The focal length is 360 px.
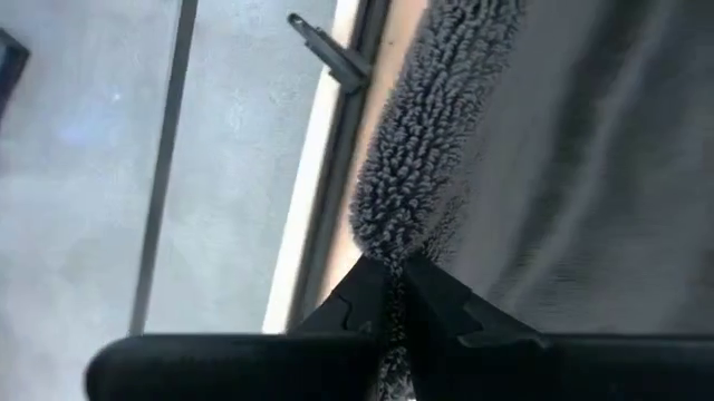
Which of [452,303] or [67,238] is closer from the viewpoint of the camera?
[452,303]

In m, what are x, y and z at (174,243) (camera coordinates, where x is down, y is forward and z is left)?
(0.168, 1.537, 0.793)

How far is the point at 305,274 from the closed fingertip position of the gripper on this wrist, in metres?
0.213

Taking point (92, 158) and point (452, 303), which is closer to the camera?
point (452, 303)

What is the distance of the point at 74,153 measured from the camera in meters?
1.713

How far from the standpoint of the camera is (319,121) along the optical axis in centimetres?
29.9

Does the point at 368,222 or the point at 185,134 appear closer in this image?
the point at 368,222

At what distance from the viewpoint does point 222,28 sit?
1441 mm

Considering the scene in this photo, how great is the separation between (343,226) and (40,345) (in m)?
2.301

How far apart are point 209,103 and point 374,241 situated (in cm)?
156.7

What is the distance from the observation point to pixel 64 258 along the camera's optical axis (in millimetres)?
1741

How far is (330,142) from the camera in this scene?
0.965 ft

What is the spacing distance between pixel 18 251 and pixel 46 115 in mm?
713

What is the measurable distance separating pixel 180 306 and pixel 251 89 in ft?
3.157

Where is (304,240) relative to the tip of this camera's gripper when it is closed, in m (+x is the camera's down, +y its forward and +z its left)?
(0.011, 0.195, 0.057)

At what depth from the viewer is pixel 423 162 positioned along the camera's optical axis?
0.319ft

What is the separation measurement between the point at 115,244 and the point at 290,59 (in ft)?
3.834

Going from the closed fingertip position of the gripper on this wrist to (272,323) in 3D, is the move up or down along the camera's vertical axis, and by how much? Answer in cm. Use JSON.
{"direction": "down", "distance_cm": 8.7}

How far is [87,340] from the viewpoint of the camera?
5.627 feet

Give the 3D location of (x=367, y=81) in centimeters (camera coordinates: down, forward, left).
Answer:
(-9.7, 28.7, -0.6)

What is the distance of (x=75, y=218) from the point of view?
1717 mm

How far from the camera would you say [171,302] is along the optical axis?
154.9 cm

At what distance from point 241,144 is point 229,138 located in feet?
0.207

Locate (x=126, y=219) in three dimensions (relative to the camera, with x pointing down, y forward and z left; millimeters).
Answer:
(72, 1624, 1058)

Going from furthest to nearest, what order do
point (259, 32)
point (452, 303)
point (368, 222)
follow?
point (259, 32)
point (368, 222)
point (452, 303)

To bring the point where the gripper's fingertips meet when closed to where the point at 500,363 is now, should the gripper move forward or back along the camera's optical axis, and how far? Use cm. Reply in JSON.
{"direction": "back", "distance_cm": 6.6}

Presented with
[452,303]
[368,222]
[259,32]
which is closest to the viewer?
[452,303]
